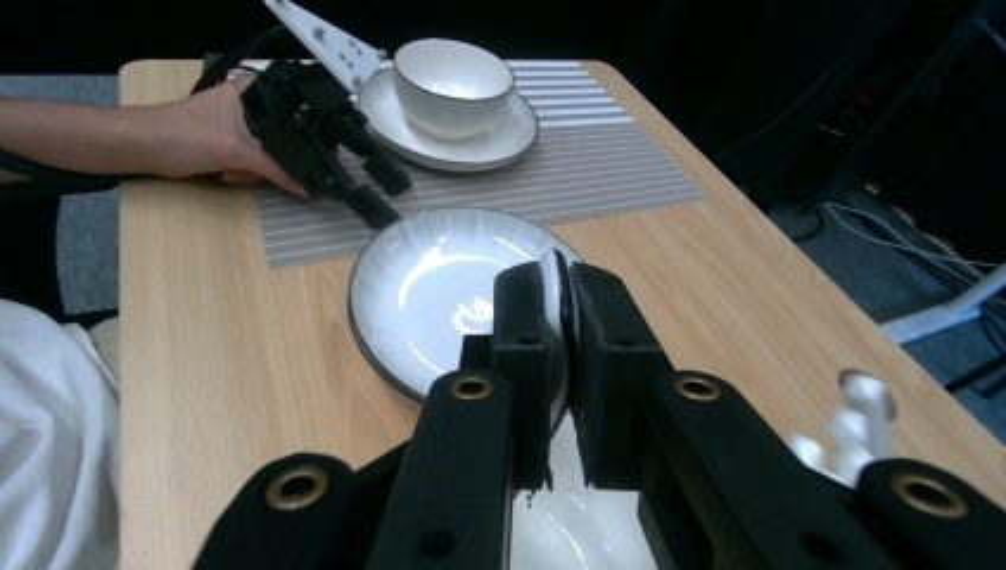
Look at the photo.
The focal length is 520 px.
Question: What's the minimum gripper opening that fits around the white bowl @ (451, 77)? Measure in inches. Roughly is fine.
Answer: 4 inches.

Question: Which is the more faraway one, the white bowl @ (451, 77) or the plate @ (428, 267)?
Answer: The white bowl.

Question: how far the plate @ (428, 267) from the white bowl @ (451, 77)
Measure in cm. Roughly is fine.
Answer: 24 centimeters.

